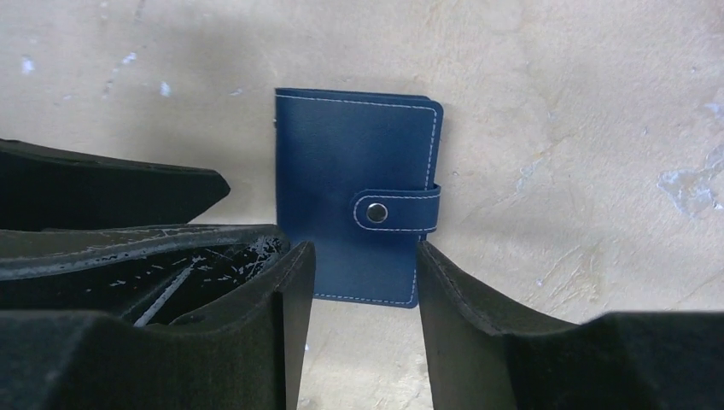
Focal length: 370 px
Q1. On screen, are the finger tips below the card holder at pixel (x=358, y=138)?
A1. Yes.

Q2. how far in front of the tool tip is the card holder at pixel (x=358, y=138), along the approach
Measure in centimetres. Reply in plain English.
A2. The approach-axis offset between the TCP and the card holder is 5 centimeters.

